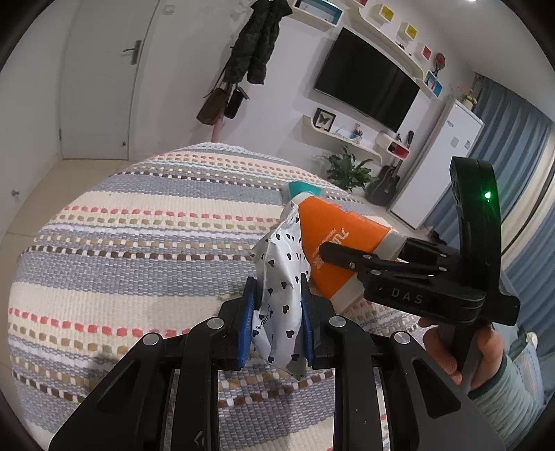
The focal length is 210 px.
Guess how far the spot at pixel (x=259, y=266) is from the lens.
Approximately 0.11 m.

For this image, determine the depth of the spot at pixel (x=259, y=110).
Approximately 1.46 m.

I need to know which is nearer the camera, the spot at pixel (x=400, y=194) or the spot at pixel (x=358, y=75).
The spot at pixel (x=358, y=75).

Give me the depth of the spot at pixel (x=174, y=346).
Approximately 0.07 m.

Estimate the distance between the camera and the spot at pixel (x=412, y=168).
Approximately 2.25 m.

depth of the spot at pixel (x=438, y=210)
Approximately 2.18 m.

